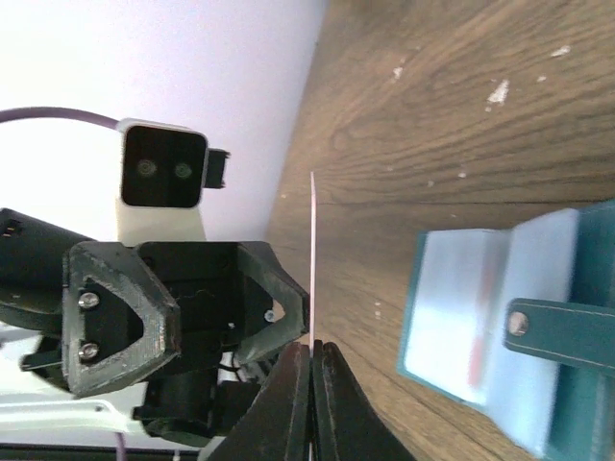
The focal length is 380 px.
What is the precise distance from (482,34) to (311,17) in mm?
607

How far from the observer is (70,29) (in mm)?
643

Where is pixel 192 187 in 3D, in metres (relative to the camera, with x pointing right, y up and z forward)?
(-0.061, 0.023, 0.202)

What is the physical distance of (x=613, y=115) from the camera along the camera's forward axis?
0.596 ft

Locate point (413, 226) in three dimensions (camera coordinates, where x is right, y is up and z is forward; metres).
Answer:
(0.088, 0.003, 0.305)

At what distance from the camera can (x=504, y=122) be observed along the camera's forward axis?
9.60 inches

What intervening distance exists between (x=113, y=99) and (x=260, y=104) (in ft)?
0.891

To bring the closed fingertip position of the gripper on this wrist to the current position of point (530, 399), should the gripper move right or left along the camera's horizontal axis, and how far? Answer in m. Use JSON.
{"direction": "right", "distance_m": 0.084}

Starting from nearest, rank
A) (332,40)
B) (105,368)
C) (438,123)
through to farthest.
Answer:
1. (105,368)
2. (438,123)
3. (332,40)

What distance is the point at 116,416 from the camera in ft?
1.262

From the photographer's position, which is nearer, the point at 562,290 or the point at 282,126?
the point at 562,290

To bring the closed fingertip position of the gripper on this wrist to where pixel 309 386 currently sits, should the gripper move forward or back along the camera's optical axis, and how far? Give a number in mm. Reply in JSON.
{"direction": "back", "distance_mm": 21}

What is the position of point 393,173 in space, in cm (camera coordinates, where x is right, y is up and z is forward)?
(8.3, 5.4, 35.3)

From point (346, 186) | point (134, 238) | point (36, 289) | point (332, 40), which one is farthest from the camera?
point (332, 40)

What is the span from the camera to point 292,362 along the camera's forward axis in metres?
0.080

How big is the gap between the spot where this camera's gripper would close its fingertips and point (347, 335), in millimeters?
270

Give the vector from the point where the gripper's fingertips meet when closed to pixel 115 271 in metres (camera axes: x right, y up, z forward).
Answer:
(-0.074, 0.019, 0.047)

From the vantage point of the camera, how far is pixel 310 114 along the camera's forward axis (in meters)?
0.647

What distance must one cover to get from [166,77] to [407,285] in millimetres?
625

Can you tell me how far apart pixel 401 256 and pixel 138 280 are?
224 mm

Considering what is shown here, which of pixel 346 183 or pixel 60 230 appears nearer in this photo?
pixel 60 230

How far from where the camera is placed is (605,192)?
0.576 ft

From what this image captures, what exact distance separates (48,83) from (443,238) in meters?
0.704

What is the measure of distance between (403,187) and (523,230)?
15.0 cm

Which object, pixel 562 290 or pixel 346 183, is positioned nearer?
pixel 562 290

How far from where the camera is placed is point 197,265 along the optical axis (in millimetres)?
200

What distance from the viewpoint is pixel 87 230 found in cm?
65.7
